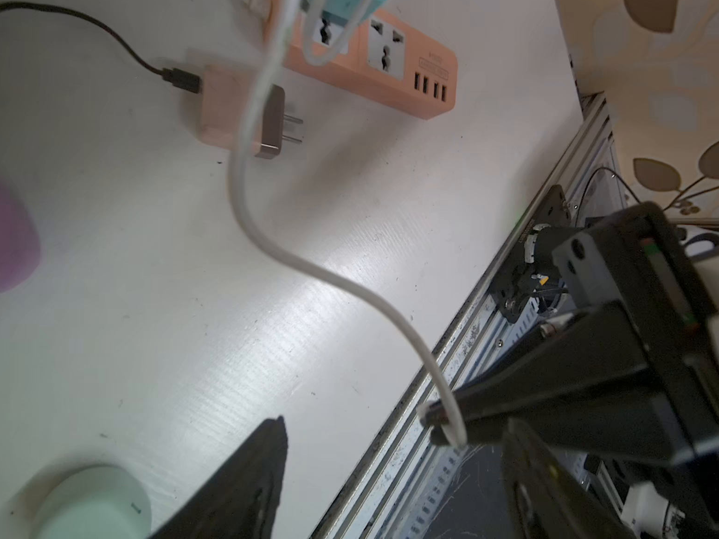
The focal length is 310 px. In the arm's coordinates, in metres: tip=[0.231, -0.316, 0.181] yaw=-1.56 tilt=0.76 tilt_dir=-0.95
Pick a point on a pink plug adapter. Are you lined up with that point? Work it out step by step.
Pink plug adapter: at (234, 110)
Going straight down, the gripper lands at: (254, 323)
Gap right in the image ≈ -0.016 m
Gap up in the image ≈ 0.128 m
Image right, in the arm's axes = (cos(yaw), sin(yaw)) = (cos(-1.56), sin(-1.56)) = (0.011, -1.000)
Image up, in the arm's axes = (-sin(yaw), cos(yaw)) = (1.000, 0.011)
Move = gap right × image right + gap up × image up = -0.016 × (0.011, -1.000) + 0.128 × (1.000, 0.011) = (0.128, 0.017) m
Goal = tip + move = (0.231, -0.316) + (0.128, 0.017) = (0.359, -0.299) m
Distance to move = √(0.128² + 0.017²) = 0.129 m
Lined up (within 0.02 m)? 0.129 ≥ 0.02, so no
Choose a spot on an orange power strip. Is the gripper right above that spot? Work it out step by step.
Orange power strip: at (384, 63)
Going straight down, the gripper lands at: (254, 323)
Gap right in the image ≈ 0.089 m
Gap up in the image ≈ 0.182 m
Image right, in the arm's axes = (cos(yaw), sin(yaw)) = (cos(-1.56), sin(-1.56)) = (0.011, -1.000)
Image up, in the arm's axes = (-sin(yaw), cos(yaw)) = (1.000, 0.011)
Move = gap right × image right + gap up × image up = 0.089 × (0.011, -1.000) + 0.182 × (1.000, 0.011) = (0.183, -0.087) m
Goal = tip + move = (0.231, -0.316) + (0.183, -0.087) = (0.414, -0.403) m
Distance to move = √(0.183² + (-0.087)²) = 0.203 m
Lined up (within 0.02 m)? 0.203 ≥ 0.02, so no
